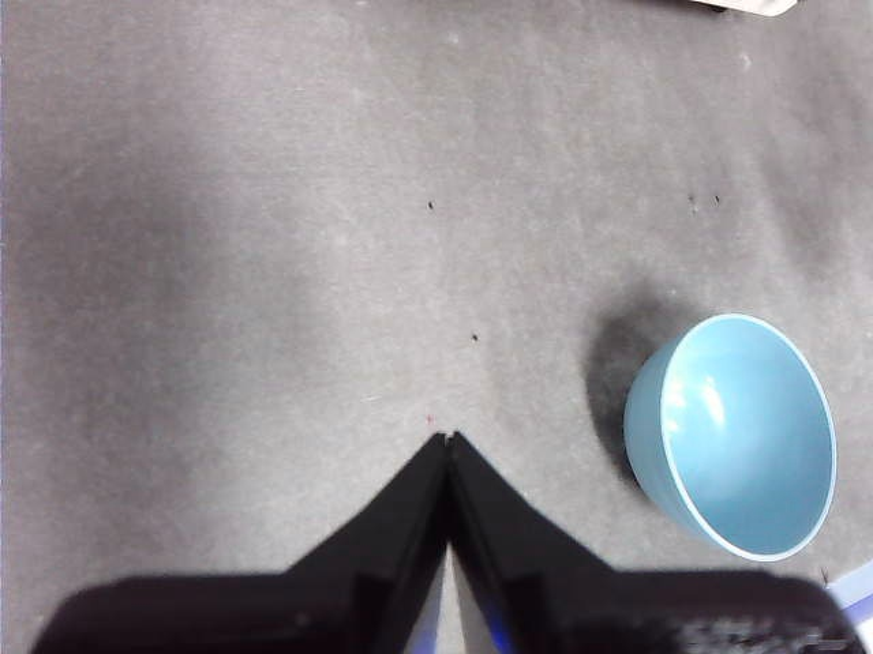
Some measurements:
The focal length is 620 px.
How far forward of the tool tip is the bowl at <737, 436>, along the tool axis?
Around 216 mm to go.
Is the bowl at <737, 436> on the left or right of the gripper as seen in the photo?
My answer: right.
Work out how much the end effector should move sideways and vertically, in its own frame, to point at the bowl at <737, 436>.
It's 170 mm right and 118 mm down in the gripper's frame.
